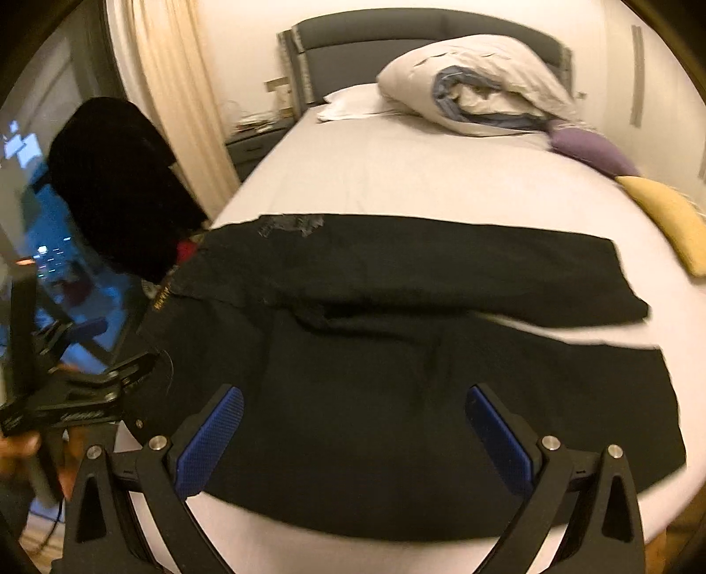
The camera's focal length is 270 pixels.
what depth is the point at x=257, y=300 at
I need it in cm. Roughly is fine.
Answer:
Looks like 32 centimeters.
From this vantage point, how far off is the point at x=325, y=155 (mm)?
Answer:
Around 658 millimeters.
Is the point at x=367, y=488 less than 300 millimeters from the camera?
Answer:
Yes
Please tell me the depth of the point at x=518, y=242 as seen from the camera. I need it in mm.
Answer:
Looks like 334 millimeters.
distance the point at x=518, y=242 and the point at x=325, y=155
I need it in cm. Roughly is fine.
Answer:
It's about 55 centimeters.
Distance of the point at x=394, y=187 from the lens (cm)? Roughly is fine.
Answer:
About 48 centimeters.
